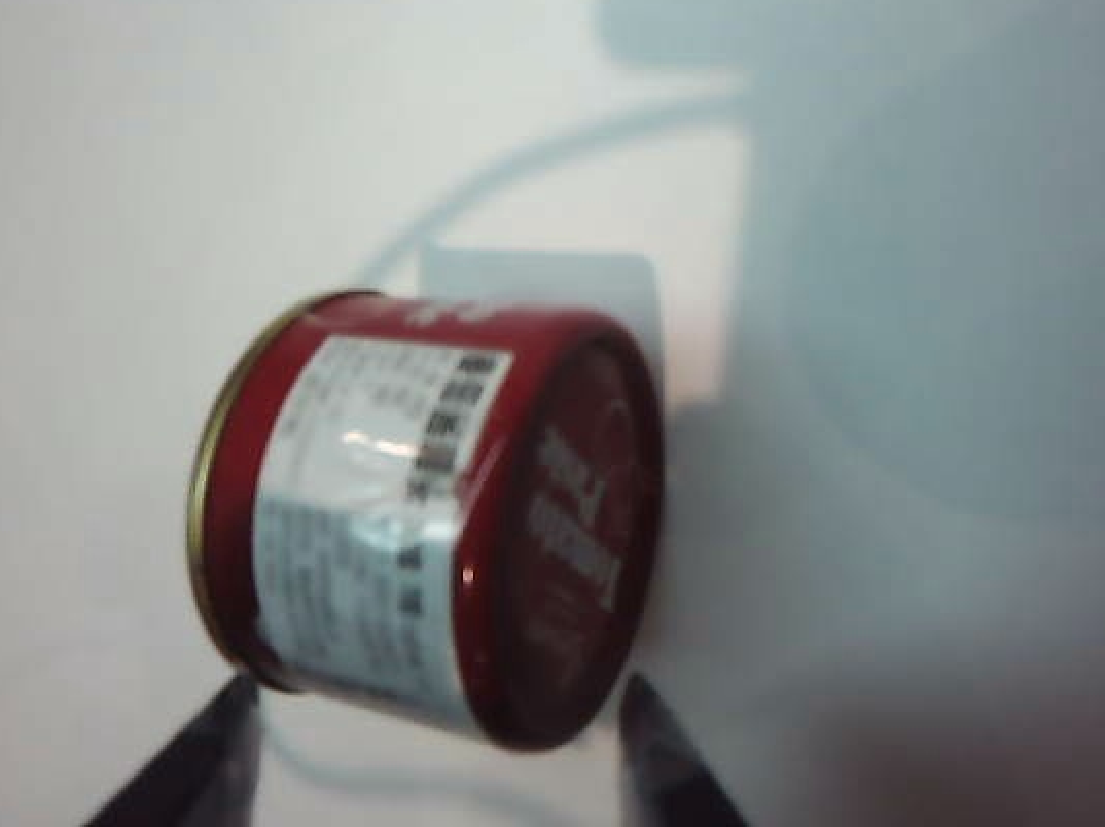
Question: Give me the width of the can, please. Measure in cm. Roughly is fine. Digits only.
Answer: 4

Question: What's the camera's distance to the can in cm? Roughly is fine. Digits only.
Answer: 9

